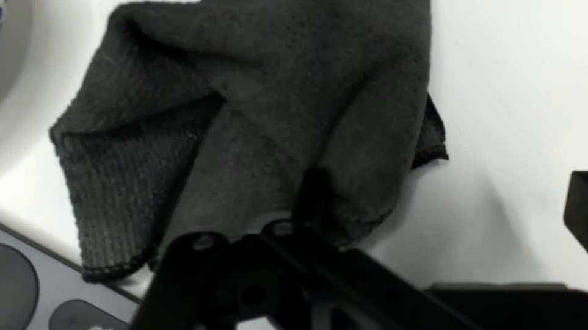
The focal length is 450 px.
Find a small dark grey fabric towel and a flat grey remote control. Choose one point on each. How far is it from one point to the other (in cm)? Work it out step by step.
Small dark grey fabric towel: pixel (271, 64), depth ~ 16.3 cm
Flat grey remote control: pixel (33, 296), depth ~ 14.3 cm
Offset in the image plane ~ 10.5 cm
Depth offset = 16.3 - 14.3 = 2.0 cm
Distance = sqrt(offset in the image plane**2 + depth offset**2) = sqrt(10.5**2 + 2.0**2) = 10.7 cm
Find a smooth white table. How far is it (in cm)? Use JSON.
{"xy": [515, 22], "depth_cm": 24.5}
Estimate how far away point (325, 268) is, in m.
0.092
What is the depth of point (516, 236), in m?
0.202
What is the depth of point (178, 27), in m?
0.146
